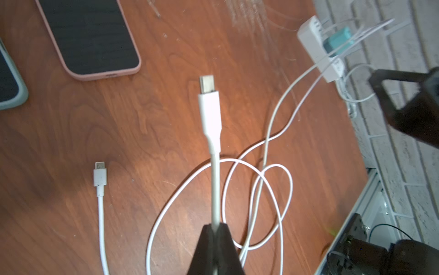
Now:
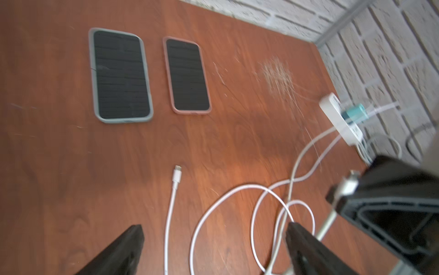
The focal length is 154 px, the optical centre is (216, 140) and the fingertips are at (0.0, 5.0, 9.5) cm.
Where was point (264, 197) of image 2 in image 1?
[236, 169]
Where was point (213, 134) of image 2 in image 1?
[153, 103]
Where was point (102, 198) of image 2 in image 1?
out of view
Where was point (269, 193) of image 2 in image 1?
[241, 164]
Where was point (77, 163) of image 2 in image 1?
out of view
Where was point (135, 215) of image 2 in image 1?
[46, 256]
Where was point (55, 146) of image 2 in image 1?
out of view
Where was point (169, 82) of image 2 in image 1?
[46, 23]
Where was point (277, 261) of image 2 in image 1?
[254, 232]
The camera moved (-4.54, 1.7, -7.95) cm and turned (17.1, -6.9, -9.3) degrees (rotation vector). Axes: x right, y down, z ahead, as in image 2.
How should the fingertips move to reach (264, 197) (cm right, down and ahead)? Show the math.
In image 1: (236, 169)
Lens distortion: small, but non-square pixels can throw off triangulation
Depth by eye: about 29.4 cm
Right of the camera: about 9.2 cm
Down from the camera: about 10.2 cm
Offset = (right, down, depth) - fingertips = (9.2, 10.2, 29.4) - (0.0, 5.0, 9.5) = (9.2, 5.2, 19.9) cm
If I closed now, would that point be between the fingertips? no
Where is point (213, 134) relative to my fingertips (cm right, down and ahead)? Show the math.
In image 1: (153, 103)
Lens distortion: small
Corrected for the turn = (153, 103) rotated by (-17.1, 6.9, 9.3) degrees = (178, 143)
Shift in x = 178 - 213 = -35 px
Pixels from centre = 178 - 216 = -38 px
Depth = (focal length * move right - pixels from centre * move ahead) / shift = (154 * (-4.54) - (-38) * (-7.95)) / (-35) = (-699.16 - 302.1) / (-35) = -1001.26 / (-35) = 28.6 cm
Right of the camera: about -0.7 cm
Down from the camera: about -1.0 cm
Offset = (right, down, depth) - fingertips = (-0.7, -1.0, 28.6) - (0.0, 5.0, 9.5) = (-0.7, -6.0, 19.1) cm
If I closed now, would that point be between the fingertips? no
